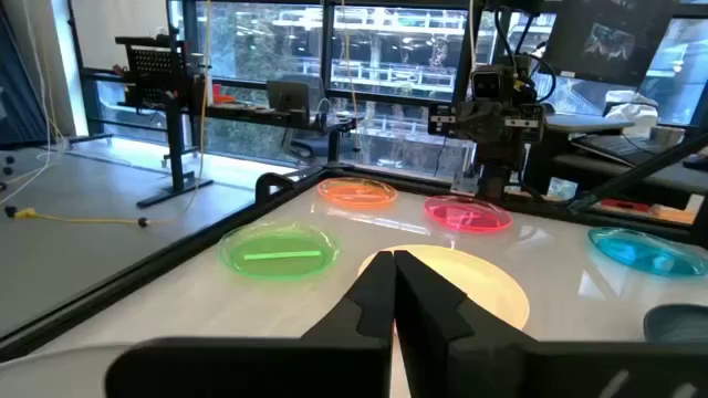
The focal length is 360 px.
Tell me the distance from the camera to pixel (414, 290). In centimetres, please. Round it.
8 centimeters
Tell me if pixel (449, 20) is farther away than pixel (449, 240).
Yes
please estimate depth for pixel (23, 211)
In centimetres, please. Round it.
249 centimeters
Is pixel (165, 93) less than 160 centimeters away from where the picture was taken?
No
Less than 30 centimeters between the lens and pixel (501, 222)?
No
Let me know the depth of pixel (601, 210). In centimetres, please. Round it.
70 centimeters
